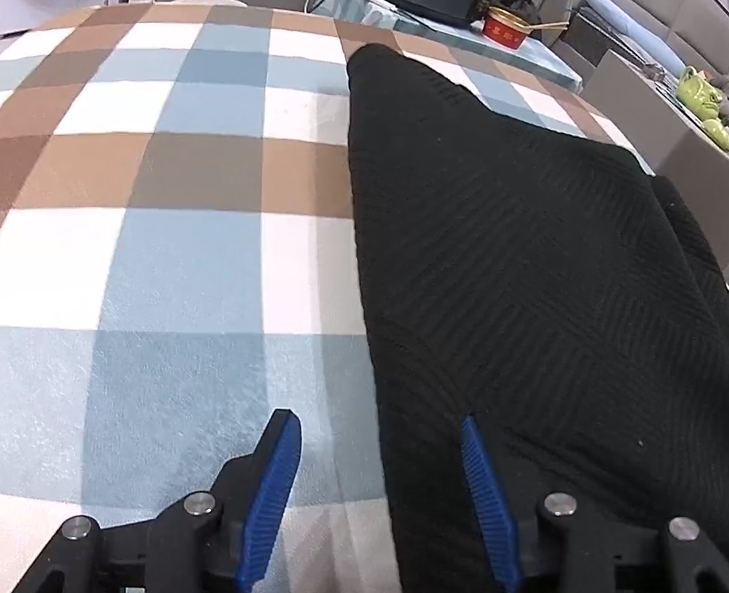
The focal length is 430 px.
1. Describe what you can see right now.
I see my two gripper fingers over a table with a checked covering, a piece of dark textured fabric lying on it, and some other items in the background.
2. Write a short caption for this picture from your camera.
A robot gripper reaches toward a black cloth on a checkered tabletop.
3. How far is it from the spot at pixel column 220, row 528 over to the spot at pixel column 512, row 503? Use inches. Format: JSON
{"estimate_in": 2.2}
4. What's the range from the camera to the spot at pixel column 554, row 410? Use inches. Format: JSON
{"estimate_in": 6.0}
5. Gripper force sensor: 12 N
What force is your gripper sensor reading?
12 N
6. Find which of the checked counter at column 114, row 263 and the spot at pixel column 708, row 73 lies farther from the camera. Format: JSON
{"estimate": "spot at pixel column 708, row 73"}
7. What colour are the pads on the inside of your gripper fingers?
The pads on my gripper fingers are blue.
